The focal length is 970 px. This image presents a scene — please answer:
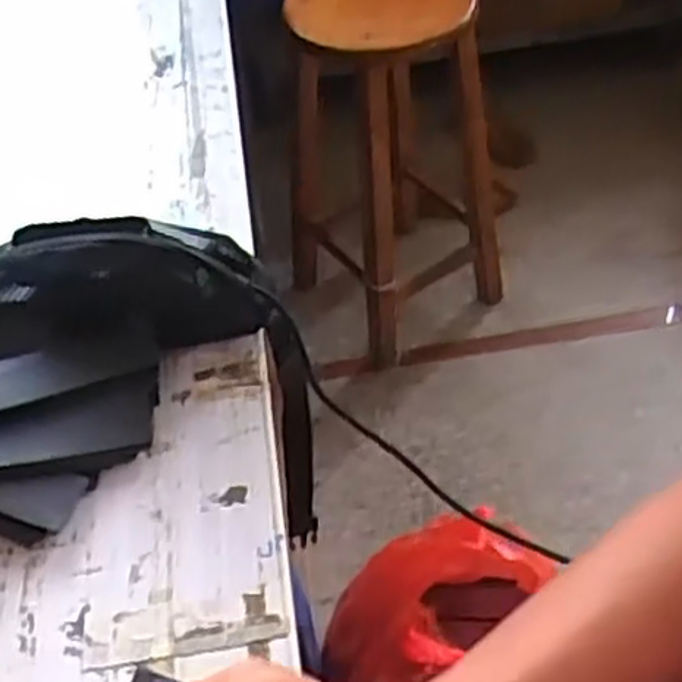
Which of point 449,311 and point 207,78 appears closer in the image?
point 207,78

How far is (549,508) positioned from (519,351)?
0.281 m

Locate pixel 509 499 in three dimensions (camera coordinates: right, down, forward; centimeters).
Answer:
(27.8, 26.0, 160.6)

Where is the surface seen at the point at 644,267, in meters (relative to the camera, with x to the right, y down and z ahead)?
(0.580, -0.140, 1.839)

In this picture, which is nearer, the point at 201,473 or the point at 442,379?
the point at 201,473

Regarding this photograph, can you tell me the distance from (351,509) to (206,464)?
37.59 inches

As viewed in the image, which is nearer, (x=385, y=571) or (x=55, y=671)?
(x=55, y=671)

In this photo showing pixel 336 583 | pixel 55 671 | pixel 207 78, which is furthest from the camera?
pixel 336 583

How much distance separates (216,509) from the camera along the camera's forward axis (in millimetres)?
664

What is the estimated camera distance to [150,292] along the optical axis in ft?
2.391

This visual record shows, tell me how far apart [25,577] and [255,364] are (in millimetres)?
223

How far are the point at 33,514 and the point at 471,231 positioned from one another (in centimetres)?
116.8

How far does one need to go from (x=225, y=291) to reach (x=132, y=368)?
9.3cm

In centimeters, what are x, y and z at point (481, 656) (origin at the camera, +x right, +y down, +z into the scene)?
(5.6, 12.4, 38.8)

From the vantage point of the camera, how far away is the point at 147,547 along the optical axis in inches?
25.37

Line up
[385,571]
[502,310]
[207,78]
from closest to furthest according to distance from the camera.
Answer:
[207,78]
[385,571]
[502,310]

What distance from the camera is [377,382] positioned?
5.550 ft

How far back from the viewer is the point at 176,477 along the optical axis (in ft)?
2.219

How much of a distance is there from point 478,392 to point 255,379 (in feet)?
3.254

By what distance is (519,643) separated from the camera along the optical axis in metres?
0.389

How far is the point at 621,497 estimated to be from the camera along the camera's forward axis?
5.277 feet

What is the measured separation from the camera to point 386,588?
1.137 meters

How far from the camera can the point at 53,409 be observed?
69.6 centimetres
